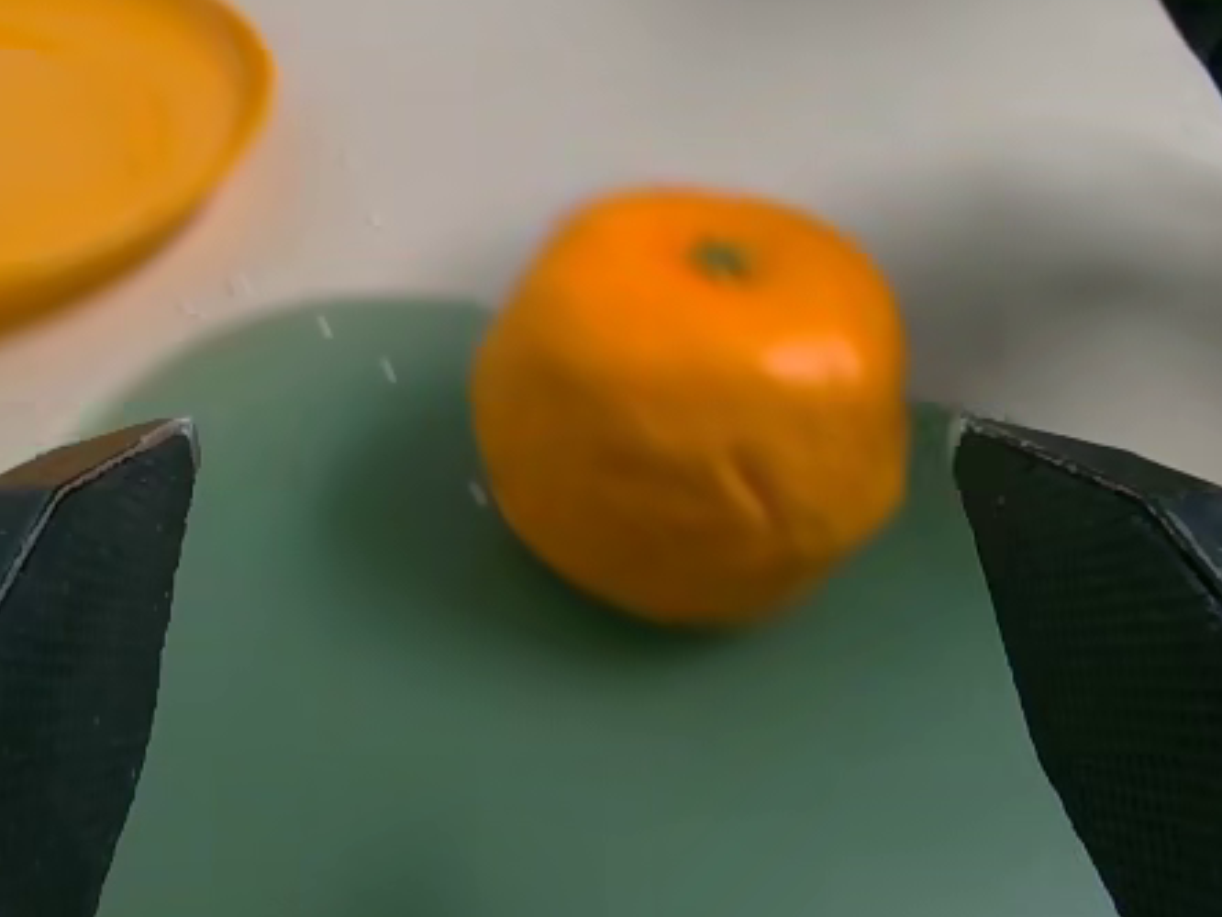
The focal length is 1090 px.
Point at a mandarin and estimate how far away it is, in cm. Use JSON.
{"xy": [689, 397], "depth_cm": 15.0}
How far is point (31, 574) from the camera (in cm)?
6.8
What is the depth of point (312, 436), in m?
0.21
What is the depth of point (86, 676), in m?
0.07
